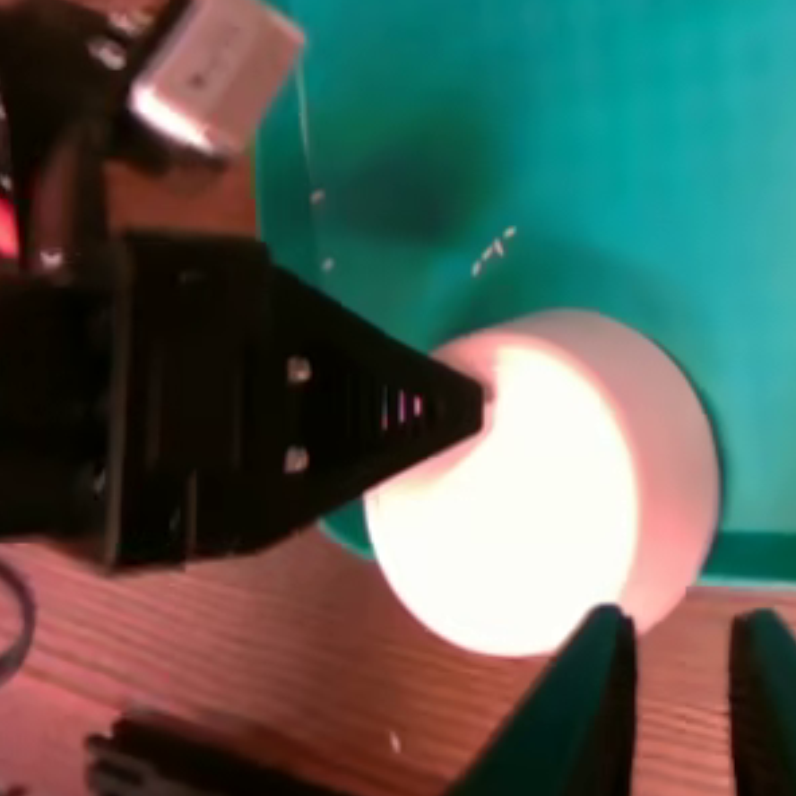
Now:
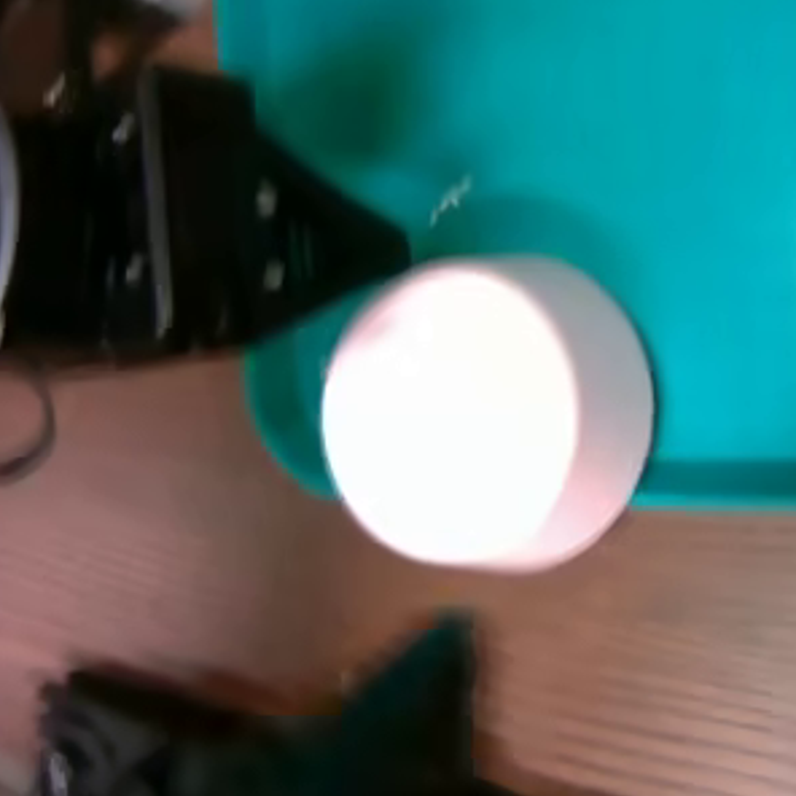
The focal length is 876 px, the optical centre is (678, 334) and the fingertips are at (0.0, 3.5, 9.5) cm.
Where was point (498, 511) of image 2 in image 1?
[549, 605]
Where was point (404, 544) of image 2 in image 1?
[454, 639]
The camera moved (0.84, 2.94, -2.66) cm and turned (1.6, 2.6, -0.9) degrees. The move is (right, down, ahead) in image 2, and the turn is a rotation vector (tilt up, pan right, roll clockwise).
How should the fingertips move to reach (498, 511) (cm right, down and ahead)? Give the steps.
Same point in image 1: (549, 605)
Lens distortion: small
Corrected for the turn = (549, 605) rotated by (-1.6, -2.6, 0.9) degrees = (502, 632)
Shift in y = 632 - 511 = 121 px
Pixels from centre = 632 - 334 = 298 px
Depth = (focal length · move down - pixels from centre · move ahead) / shift = (876 · 2.94 - 298 · (-2.66)) / 121 = (2575.44 - (-792.68)) / 121 = 3368.12 / 121 = 27.8 cm
Right of the camera = (x - centre x) · depth / focal length = (498 - 678) · 27.8 / 876 = -5.7 cm
Down from the camera = (y - centre y) · depth / focal length = (511 - 334) · 27.8 / 876 = 5.6 cm
From the fingertips = (right, down, depth) - fingertips = (-5.7, 5.6, 27.8) - (0.0, 3.5, 9.5) = (-5.7, 2.1, 18.3) cm
Would closing now pinch that exact spot? no
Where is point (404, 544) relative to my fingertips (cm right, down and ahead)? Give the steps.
Same point in image 1: (454, 639)
Lens distortion: small
Corrected for the turn = (454, 639) rotated by (-1.6, -2.6, 0.9) degrees = (403, 667)
Shift in y = 667 - 544 = 123 px
Pixels from centre = 667 - 334 = 333 px
Depth = (focal length · move down - pixels from centre · move ahead) / shift = (876 · 2.94 - 333 · (-2.66)) / 123 = (2575.44 - (-885.78)) / 123 = 3461.22 / 123 = 28.1 cm
Right of the camera = (x - centre x) · depth / focal length = (404 - 678) · 28.1 / 876 = -8.8 cm
Down from the camera = (y - centre y) · depth / focal length = (544 - 334) · 28.1 / 876 = 6.7 cm
From the fingertips = (right, down, depth) - fingertips = (-8.8, 6.7, 28.1) - (0.0, 3.5, 9.5) = (-8.8, 3.2, 18.6) cm
Would closing now pinch that exact spot? no
